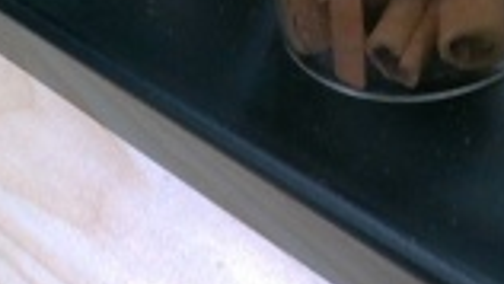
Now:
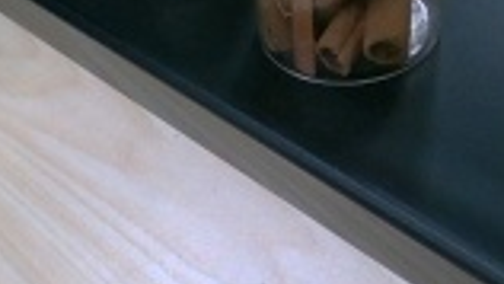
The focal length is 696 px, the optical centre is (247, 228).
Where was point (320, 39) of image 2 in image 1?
[373, 34]
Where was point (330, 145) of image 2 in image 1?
[394, 195]
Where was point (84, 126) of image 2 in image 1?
[38, 165]
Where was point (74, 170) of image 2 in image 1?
[21, 233]
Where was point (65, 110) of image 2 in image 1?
[13, 142]
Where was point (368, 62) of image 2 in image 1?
[445, 66]
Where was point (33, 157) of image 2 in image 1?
out of view
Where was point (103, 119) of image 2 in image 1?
[64, 156]
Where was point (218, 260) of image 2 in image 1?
out of view
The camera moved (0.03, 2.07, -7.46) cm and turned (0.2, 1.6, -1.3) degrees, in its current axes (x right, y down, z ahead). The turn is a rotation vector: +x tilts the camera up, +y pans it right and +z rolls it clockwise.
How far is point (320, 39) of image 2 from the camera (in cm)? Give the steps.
Same point in image 1: (373, 34)
Lens distortion: small
With the camera's turn undone = (373, 34) rotated by (-0.2, -1.6, 1.3) degrees = (357, 40)
Parallax in x = 357 − 320 = 37 px
Pixels from centre = 357 − 247 = 110 px
Depth = (focal length × move right − pixels from centre × move ahead) / parallax = (696 × 0.03 − 110 × (-7.46)) / 37 = (20.88 − (-820.6)) / 37 = 841.48 / 37 = 22.7 cm
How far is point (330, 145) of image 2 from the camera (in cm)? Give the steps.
Same point in image 1: (394, 195)
Lens distortion: small
With the camera's turn undone = (394, 195) rotated by (-0.2, -1.6, 1.3) degrees = (374, 201)
Parallax in y = 201 − 145 = 56 px
Pixels from centre = 201 − 228 = -27 px
Depth = (focal length × move down − pixels from centre × move ahead) / parallax = (696 × 2.07 − (-27) × (-7.46)) / 56 = (1440.72 − 201.42) / 56 = 1239.3 / 56 = 22.1 cm
